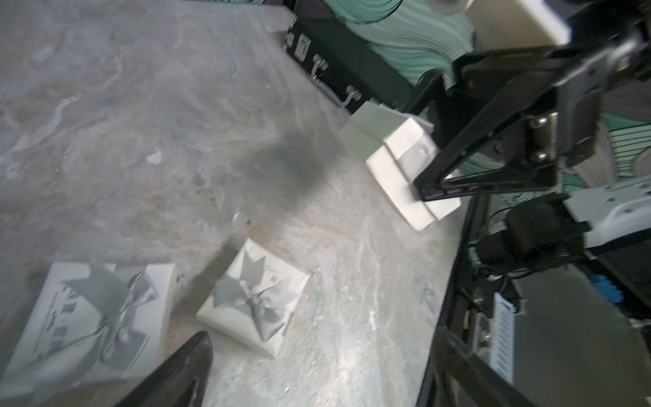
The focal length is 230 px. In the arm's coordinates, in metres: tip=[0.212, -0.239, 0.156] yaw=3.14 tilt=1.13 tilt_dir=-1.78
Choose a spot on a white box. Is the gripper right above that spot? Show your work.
White box: at (387, 137)
Spot straight below the gripper: (255, 362)
Error right in the image ≈ 0.032 m
Error up in the image ≈ 0.100 m
Image right, in the arm's axes = (cos(yaw), sin(yaw)) = (cos(3.14), sin(3.14)) = (-1.000, 0.002)
Image up, in the arm's axes = (-sin(yaw), cos(yaw)) = (-0.002, -1.000)
Move = error right * image right + error up * image up = 0.032 * (-1.000, 0.002) + 0.100 * (-0.002, -1.000) = (-0.032, -0.100) m
New position = tip + move = (0.212, -0.239) + (-0.032, -0.100) = (0.180, -0.339) m
Length of the move = sqrt((-0.032)^2 + (-0.100)^2) = 0.105 m
Lined up (within 0.02 m)? 0.105 >= 0.02, so no
